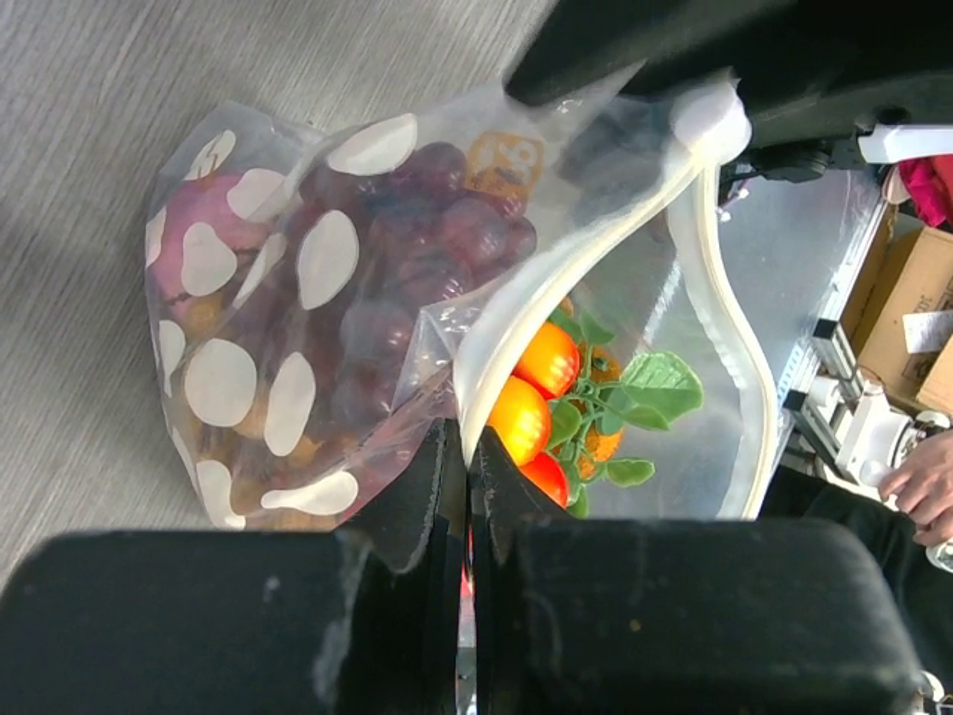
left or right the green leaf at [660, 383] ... right
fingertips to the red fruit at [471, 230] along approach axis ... 5.7 cm
